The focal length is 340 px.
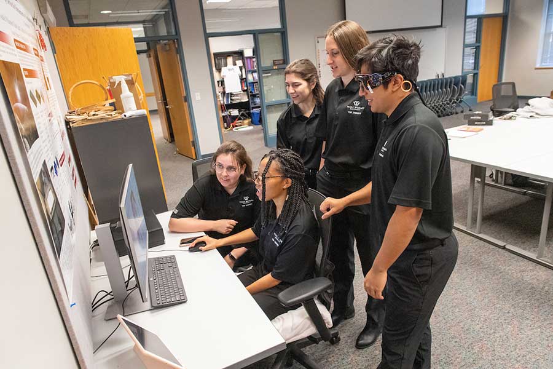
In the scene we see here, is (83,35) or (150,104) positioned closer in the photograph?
(83,35)

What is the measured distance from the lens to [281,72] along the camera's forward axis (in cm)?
644

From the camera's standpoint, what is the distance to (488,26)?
845cm

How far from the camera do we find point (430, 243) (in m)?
1.16

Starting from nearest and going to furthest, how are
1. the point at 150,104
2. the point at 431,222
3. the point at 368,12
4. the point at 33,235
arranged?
the point at 33,235, the point at 431,222, the point at 368,12, the point at 150,104

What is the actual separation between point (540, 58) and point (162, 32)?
28.8ft

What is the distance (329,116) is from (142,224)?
106 centimetres

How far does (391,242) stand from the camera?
3.69 ft

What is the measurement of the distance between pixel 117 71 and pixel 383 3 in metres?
5.38

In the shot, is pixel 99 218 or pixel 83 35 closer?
pixel 99 218

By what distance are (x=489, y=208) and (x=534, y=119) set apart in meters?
1.32

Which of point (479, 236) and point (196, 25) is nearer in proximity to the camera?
point (479, 236)

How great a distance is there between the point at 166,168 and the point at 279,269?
15.6 feet

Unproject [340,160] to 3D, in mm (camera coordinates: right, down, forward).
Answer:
(322, -123, 1728)

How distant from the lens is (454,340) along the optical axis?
1.88 metres

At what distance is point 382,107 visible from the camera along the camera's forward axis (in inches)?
47.6

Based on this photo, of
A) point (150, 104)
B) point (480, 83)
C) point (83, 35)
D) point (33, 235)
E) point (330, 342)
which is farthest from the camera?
point (150, 104)

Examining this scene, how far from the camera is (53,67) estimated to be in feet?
9.34

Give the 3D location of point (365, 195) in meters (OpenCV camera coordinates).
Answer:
(0.40, 0.05, 1.56)

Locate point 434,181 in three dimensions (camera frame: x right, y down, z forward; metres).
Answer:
(0.50, -0.01, 1.09)

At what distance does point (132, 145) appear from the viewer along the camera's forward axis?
2080 millimetres

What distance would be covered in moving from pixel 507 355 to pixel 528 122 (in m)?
2.88

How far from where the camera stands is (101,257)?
5.71ft
